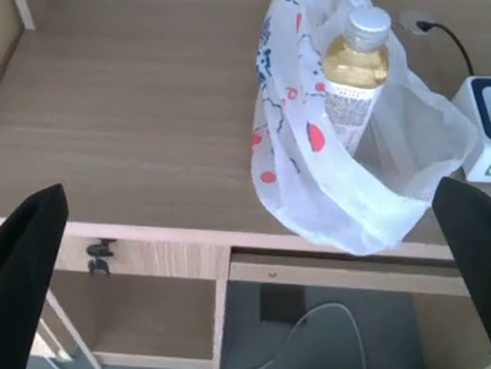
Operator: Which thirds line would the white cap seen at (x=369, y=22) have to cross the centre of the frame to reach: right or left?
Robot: left
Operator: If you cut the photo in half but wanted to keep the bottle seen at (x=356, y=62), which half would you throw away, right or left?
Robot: left
